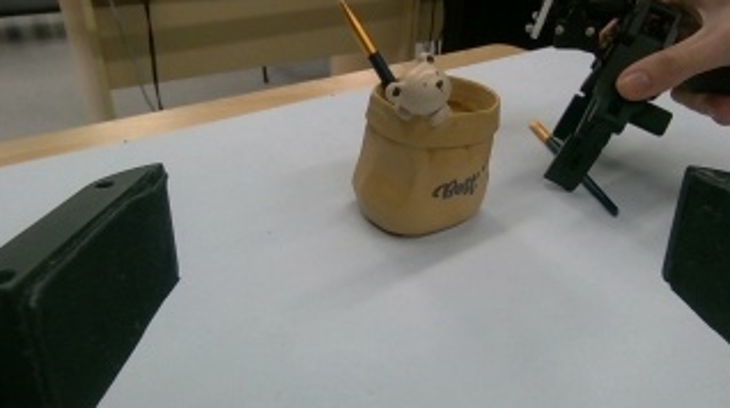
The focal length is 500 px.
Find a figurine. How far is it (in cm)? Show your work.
Position in the image: (418, 92)
Endpoints: (404, 73), (446, 115)
Size in pixels = √((446 − 404)² + (115 − 73)²) = 59 px
True size ≈ 3.1 cm
Distance = focal length × true size / size in pixels = 500 × 3.1 / 59 = 26.3 cm
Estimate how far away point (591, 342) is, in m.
0.233
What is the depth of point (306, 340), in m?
0.228
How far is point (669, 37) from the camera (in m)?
0.302
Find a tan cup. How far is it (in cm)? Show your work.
Position in the image: (423, 161)
Endpoints: (363, 145), (488, 166)
Size in pixels = √((488 − 363)² + (166 − 145)²) = 127 px
True size ≈ 7.5 cm
Distance = focal length × true size / size in pixels = 500 × 7.5 / 127 = 29.5 cm
